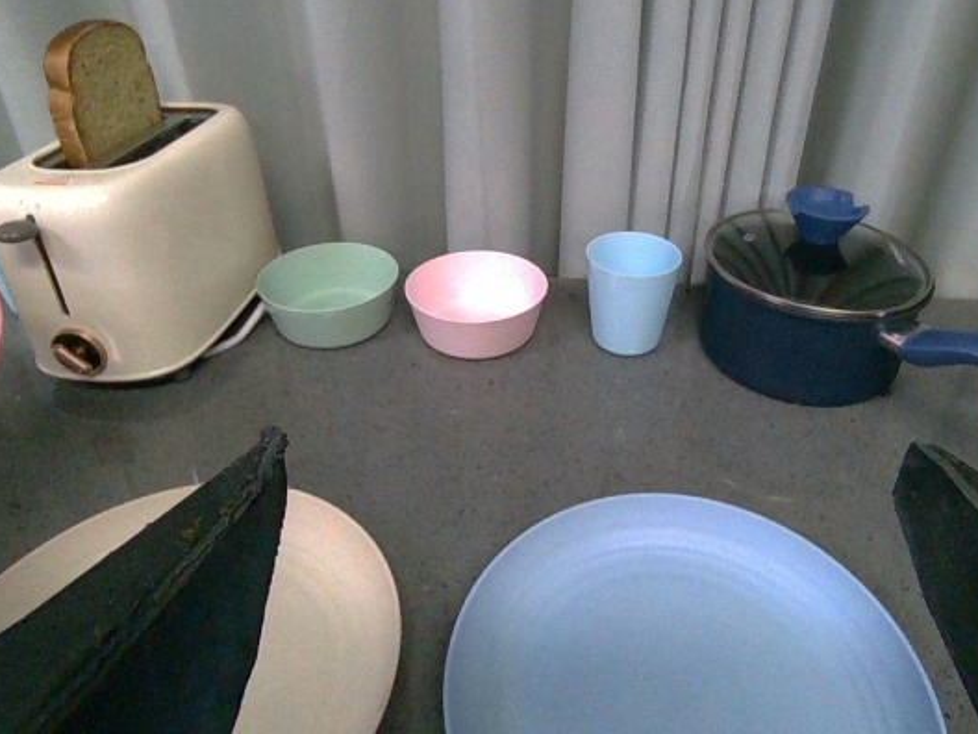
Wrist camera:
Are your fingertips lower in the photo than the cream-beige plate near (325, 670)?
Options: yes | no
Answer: no
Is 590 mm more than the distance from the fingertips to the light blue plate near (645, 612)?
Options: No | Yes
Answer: Yes
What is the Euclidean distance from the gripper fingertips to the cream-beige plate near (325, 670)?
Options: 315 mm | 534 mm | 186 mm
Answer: 315 mm
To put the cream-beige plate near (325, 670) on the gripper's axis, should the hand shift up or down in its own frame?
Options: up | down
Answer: down
